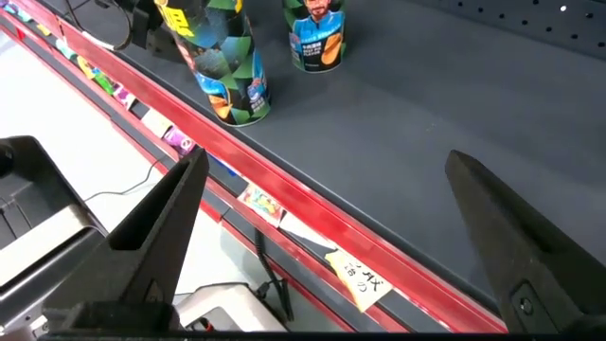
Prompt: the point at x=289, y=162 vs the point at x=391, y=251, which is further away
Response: The point at x=289, y=162.

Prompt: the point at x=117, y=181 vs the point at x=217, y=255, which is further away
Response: The point at x=117, y=181.

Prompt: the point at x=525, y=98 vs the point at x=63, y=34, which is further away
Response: The point at x=63, y=34.

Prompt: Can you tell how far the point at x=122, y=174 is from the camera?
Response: Approx. 1583mm.

